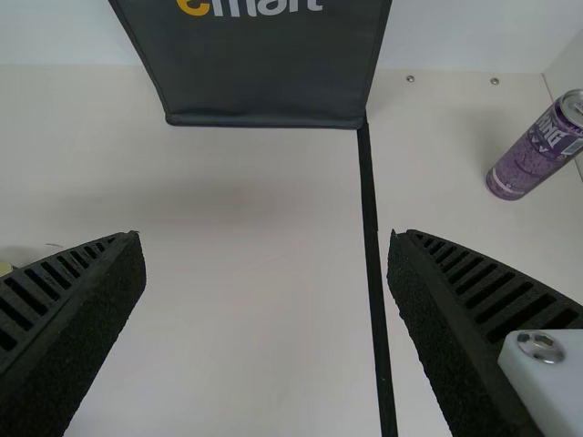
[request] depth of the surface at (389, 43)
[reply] 55.5 centimetres
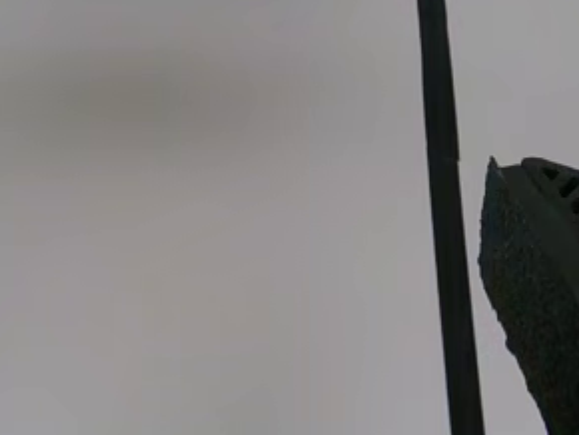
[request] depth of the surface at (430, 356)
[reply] 43.8 centimetres
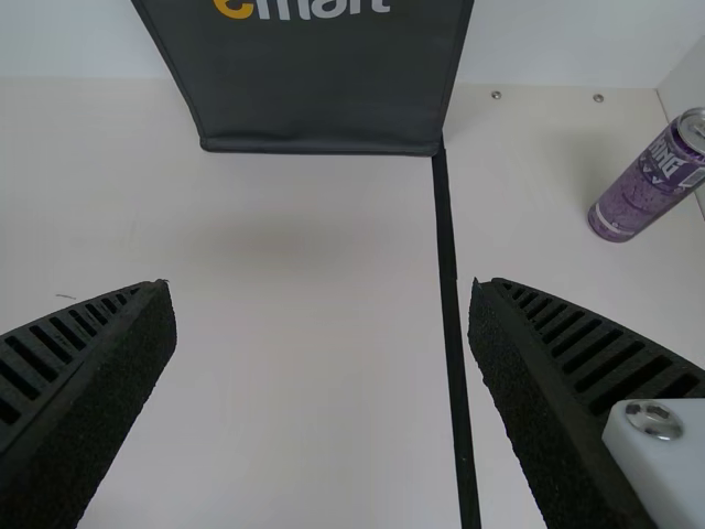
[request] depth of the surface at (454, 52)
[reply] 41.6 centimetres
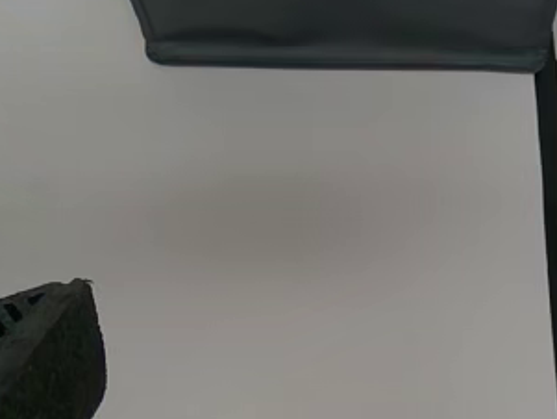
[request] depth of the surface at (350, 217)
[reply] 48.7 centimetres
